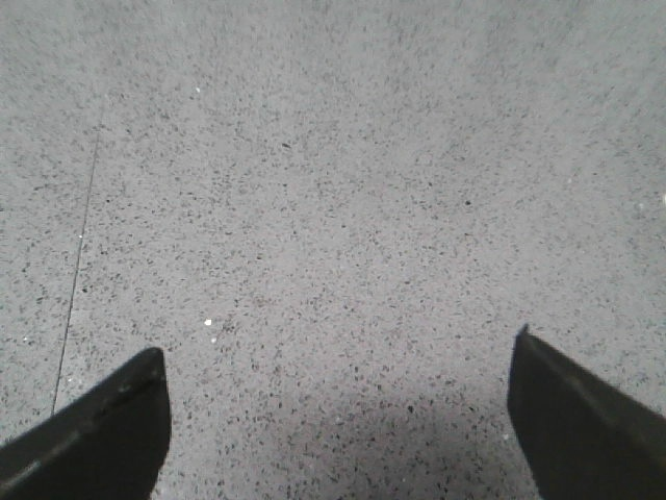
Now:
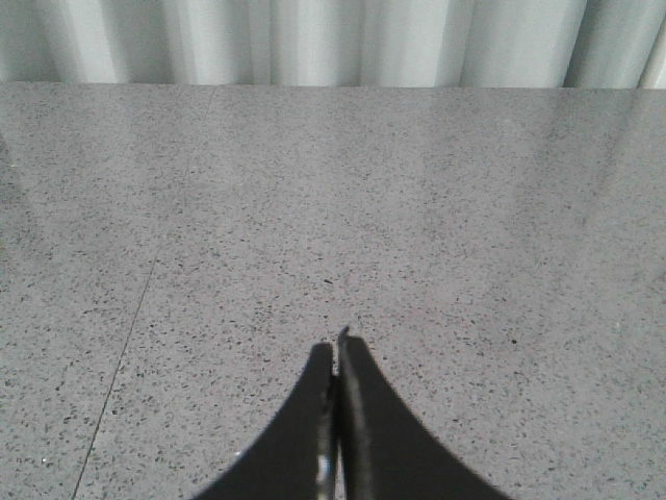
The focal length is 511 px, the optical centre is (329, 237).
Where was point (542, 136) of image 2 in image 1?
out of view
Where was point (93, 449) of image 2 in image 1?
[70, 326]
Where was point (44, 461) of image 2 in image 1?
[25, 340]
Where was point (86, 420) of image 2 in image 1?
[59, 299]
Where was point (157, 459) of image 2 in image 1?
[133, 332]
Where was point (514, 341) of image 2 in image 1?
[468, 202]
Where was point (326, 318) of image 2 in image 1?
[285, 186]
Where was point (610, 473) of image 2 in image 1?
[540, 323]
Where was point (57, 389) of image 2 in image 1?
[24, 270]
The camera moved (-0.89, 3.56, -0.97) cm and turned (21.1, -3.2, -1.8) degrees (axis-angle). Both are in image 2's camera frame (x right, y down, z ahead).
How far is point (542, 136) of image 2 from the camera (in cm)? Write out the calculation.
Same point in image 1: out of view, so can't triangulate
Estimated depth ≈ 55.0 cm
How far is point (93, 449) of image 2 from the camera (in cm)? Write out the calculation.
Same point in image 1: (70, 326)
Lens distortion: small
Corrected for the turn = (70, 326) rotated by (-21.1, 3.2, 1.8) degrees = (65, 528)
Parallax in y = 528 − 449 = 79 px
Pixels from centre = 528 − 237 = 291 px
Depth = (focal length × move down − pixels from centre × move ahead) ÷ parallax = (511 × 3.56 − 291 × (-0.97)) ÷ 79 = (1819.16 − (-282.27)) ÷ 79 = 2101.43 ÷ 79 = 26.6 cm
